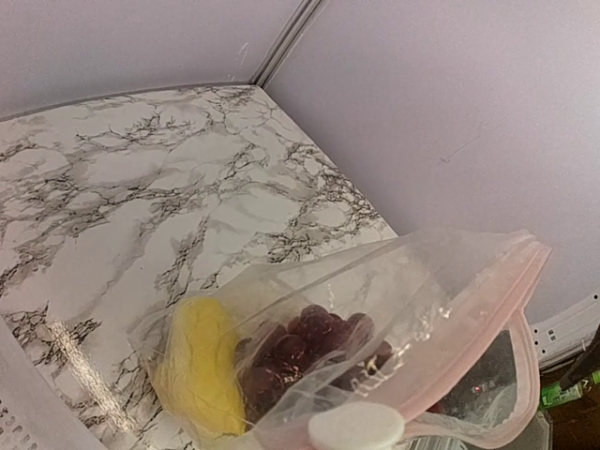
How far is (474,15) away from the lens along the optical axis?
445 mm

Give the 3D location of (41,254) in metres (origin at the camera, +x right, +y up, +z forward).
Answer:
(-0.271, -0.024, 0.246)

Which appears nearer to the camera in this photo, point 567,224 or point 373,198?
point 567,224

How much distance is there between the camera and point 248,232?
0.431 m

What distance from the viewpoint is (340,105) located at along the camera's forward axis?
663 mm

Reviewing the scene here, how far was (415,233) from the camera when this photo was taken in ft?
2.164

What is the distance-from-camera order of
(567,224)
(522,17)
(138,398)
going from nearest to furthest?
(138,398) → (522,17) → (567,224)

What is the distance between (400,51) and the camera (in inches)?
21.67

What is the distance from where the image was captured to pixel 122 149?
0.380m

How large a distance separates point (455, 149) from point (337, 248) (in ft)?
1.036

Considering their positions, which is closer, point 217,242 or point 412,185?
point 217,242

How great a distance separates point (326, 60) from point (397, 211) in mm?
375

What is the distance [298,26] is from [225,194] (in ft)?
1.511

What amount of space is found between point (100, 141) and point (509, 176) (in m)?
0.706

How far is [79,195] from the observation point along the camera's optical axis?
30.7 centimetres

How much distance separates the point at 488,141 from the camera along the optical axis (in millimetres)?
529

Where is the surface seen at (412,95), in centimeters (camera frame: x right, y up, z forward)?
(21.6, 27.4, 57.4)
